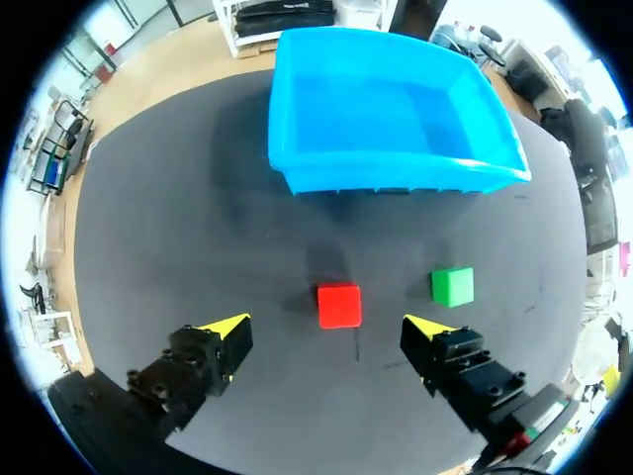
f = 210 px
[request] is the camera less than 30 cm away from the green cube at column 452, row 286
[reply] Yes.
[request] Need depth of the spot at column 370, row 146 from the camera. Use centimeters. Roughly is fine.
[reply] 18
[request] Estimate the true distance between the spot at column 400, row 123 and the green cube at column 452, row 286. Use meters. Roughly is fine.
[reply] 0.17
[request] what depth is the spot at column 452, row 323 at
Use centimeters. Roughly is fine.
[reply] 17
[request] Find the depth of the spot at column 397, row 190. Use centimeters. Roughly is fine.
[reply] 18
